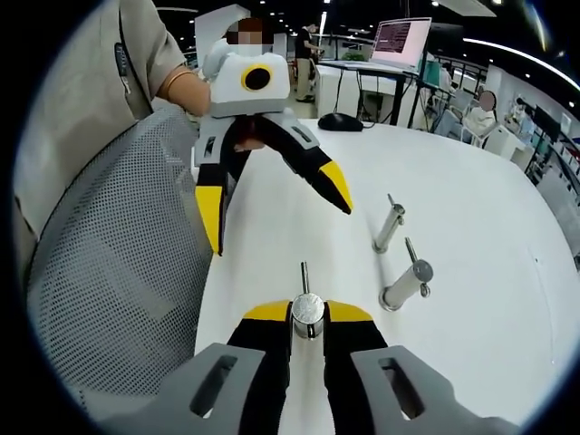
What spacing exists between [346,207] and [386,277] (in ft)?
0.287

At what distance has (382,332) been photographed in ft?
0.459

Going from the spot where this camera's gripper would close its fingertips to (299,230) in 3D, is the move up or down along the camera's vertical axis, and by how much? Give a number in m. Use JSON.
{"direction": "up", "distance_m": 0.047}

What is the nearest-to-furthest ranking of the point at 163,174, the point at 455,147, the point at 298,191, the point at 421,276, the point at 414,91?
the point at 421,276
the point at 163,174
the point at 298,191
the point at 455,147
the point at 414,91

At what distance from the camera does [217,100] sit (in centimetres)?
13.1

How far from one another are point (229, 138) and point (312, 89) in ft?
12.009

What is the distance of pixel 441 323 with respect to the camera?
0.134m

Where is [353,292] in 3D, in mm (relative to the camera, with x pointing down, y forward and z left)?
(71, 169, -49)

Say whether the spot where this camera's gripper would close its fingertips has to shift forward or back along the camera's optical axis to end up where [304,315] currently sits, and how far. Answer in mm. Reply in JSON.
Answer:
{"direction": "back", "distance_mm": 25}

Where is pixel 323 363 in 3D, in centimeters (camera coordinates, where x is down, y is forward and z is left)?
(12.1, 12.4, -1.7)

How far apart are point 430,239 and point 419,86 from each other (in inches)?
68.83

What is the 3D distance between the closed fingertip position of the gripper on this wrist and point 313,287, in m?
0.048

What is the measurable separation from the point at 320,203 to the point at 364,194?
0.223ft

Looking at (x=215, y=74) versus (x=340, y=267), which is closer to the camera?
(x=215, y=74)

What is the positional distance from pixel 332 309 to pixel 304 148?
134 millimetres

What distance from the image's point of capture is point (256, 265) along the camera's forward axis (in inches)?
7.45

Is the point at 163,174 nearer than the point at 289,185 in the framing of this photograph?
Yes

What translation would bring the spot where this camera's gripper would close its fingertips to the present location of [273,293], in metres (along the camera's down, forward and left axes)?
(0.009, 0.044, 0.032)

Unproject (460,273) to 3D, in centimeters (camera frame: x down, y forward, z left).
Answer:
(6.8, 16.9, -19.6)

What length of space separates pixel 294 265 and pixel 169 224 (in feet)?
0.507

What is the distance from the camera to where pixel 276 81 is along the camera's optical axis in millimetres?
138

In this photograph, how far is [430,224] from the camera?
0.729 ft

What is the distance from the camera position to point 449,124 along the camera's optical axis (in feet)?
4.484

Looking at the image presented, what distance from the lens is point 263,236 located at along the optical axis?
0.214 m

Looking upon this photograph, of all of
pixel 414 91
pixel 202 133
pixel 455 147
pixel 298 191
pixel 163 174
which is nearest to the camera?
pixel 202 133

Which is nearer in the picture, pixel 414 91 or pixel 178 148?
pixel 178 148

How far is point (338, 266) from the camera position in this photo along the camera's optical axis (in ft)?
0.617
